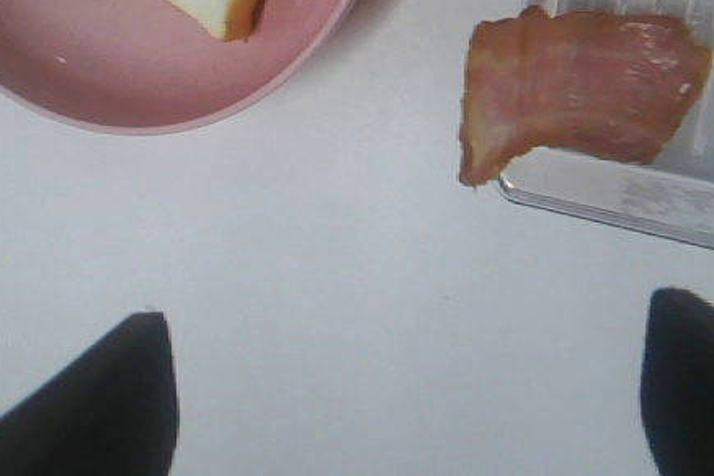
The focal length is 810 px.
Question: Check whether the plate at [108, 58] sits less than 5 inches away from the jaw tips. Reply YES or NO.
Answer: NO

